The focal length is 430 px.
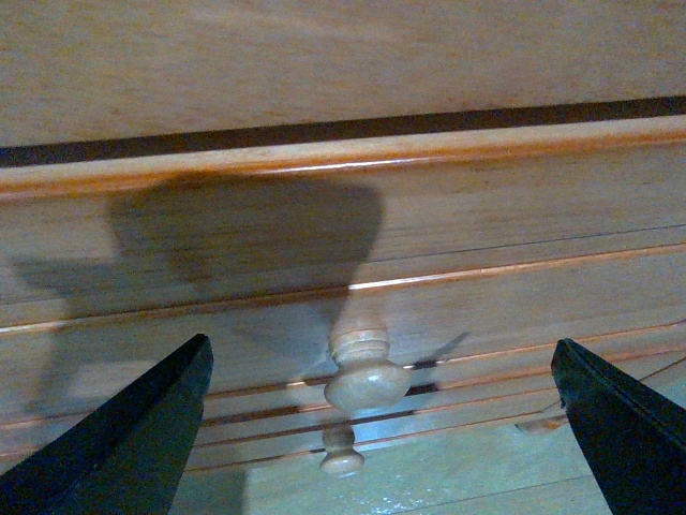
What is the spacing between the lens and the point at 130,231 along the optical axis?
6.8 centimetres

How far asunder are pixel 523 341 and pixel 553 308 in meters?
0.027

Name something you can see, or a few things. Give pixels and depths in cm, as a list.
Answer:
- knob (367, 380): 10.9 cm

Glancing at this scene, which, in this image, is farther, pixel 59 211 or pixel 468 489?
pixel 468 489

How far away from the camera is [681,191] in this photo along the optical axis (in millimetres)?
82

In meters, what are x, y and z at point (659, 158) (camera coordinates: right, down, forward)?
(0.054, -0.018, 0.072)

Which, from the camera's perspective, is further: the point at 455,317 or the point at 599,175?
the point at 455,317

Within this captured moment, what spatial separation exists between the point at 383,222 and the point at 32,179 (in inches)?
2.06

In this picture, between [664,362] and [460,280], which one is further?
[664,362]

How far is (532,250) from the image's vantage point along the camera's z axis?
9.3cm

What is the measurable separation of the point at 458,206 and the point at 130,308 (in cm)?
6.9

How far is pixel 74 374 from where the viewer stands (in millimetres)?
107

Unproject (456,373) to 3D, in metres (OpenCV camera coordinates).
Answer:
(0.045, 0.043, 0.168)

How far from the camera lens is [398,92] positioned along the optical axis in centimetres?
6.1

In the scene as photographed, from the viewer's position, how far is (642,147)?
69 mm

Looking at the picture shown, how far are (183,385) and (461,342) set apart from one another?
0.282 ft

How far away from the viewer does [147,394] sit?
7.6 centimetres

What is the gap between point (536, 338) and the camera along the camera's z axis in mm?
145
